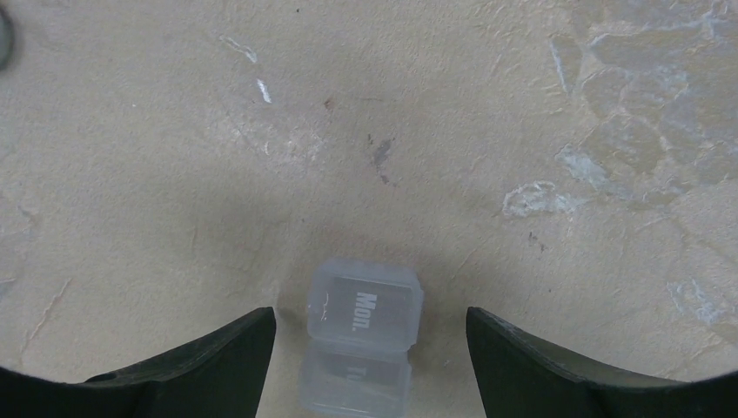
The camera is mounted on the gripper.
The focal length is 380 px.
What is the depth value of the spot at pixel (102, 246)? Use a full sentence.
In camera coordinates, the spot at pixel (102, 246) has a depth of 16 centimeters.
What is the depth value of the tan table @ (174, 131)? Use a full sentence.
In camera coordinates, the tan table @ (174, 131) has a depth of 15 centimeters.
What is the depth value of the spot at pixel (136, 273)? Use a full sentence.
In camera coordinates, the spot at pixel (136, 273) has a depth of 16 centimeters.
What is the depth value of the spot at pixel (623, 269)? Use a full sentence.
In camera coordinates, the spot at pixel (623, 269) has a depth of 15 centimeters.
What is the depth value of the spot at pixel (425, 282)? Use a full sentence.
In camera coordinates, the spot at pixel (425, 282) has a depth of 16 centimeters.
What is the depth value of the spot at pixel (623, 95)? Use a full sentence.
In camera coordinates, the spot at pixel (623, 95) has a depth of 14 centimeters.
